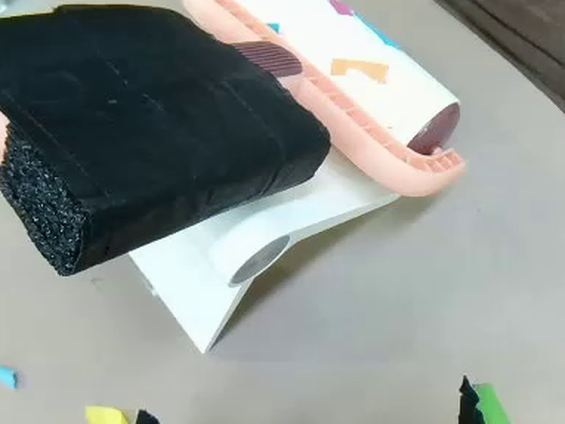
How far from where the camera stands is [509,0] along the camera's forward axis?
24.8 cm

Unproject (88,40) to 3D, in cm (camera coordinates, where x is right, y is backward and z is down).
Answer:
(-5.2, -13.2, -4.7)

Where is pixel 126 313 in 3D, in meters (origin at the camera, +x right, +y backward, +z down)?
(-0.077, -0.252, 0.049)

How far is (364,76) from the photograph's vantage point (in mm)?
190

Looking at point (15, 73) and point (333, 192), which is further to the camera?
point (333, 192)

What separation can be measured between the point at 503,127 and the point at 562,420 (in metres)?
0.142

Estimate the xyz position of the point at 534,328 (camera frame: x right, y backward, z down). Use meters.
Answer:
(0.115, -0.220, 0.051)

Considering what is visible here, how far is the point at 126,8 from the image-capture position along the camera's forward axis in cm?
15.5

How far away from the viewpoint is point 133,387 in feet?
0.798

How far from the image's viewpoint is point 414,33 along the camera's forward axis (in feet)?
0.856

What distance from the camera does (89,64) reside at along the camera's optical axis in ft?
0.412

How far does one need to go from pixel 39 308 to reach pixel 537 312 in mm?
249

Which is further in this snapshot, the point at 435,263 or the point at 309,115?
the point at 435,263

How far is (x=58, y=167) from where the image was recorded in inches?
3.90

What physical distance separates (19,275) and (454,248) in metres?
0.224

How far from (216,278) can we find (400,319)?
3.42 inches

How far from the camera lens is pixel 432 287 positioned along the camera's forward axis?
0.761 ft

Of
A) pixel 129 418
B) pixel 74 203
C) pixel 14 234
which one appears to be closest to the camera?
pixel 74 203

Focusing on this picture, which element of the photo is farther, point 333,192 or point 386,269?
point 386,269

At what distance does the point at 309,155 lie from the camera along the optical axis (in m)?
0.150

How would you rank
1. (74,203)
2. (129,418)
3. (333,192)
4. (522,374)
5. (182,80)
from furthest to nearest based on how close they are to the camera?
(129,418), (522,374), (333,192), (182,80), (74,203)

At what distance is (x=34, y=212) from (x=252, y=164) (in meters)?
0.053

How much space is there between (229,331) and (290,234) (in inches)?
3.80
